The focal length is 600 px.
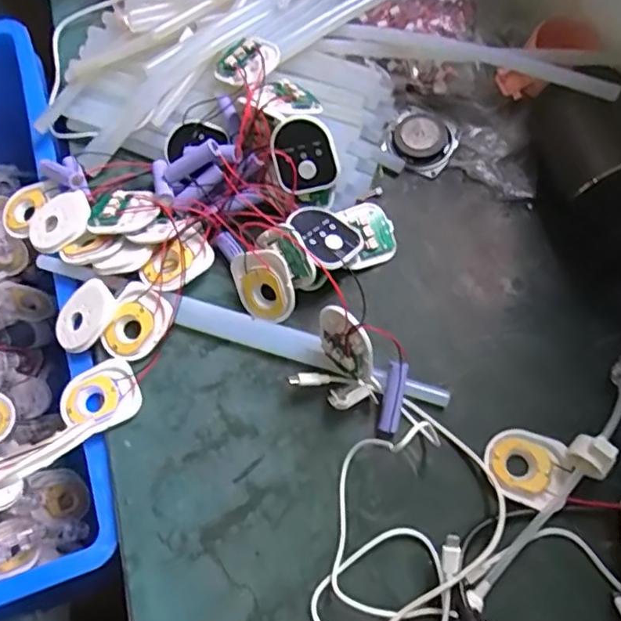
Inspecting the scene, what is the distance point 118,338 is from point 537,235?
0.344 meters

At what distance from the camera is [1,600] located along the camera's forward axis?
41.7 cm

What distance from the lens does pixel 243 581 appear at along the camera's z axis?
16.02 inches

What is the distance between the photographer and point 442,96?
522 mm

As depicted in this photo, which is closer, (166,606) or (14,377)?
(166,606)

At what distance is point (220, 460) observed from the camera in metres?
0.437

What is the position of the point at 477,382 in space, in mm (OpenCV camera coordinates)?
(126, 54, 451)

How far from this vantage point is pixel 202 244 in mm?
486

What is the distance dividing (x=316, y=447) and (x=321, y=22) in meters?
0.362

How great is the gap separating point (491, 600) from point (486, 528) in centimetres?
4.4

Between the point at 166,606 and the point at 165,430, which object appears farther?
the point at 165,430

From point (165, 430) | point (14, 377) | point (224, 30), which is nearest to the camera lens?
point (165, 430)

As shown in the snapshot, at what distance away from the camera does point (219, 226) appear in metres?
0.488

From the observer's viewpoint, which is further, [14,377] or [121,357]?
[14,377]

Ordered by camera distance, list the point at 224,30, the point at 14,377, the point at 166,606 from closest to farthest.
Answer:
the point at 166,606 < the point at 224,30 < the point at 14,377

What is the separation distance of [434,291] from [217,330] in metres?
0.174

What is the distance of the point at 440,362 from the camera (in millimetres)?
455

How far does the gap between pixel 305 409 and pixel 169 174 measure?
220 millimetres

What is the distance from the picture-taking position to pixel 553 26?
19.08 inches

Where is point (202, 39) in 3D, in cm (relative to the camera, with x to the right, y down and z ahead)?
(-9.5, -23.7, 52.3)

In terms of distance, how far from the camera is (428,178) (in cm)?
51.1

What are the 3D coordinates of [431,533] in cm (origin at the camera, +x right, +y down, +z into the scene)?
(8.2, 15.2, 40.7)

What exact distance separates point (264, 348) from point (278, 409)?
50mm
